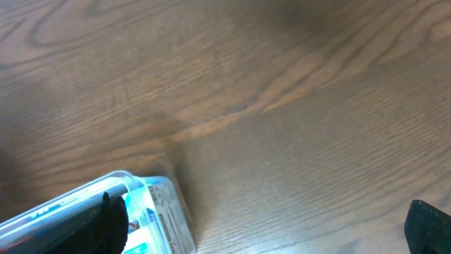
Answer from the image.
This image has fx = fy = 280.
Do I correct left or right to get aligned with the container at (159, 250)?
Left
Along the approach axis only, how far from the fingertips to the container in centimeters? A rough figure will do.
13 centimetres
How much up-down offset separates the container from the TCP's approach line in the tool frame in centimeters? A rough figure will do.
Down by 17 centimetres
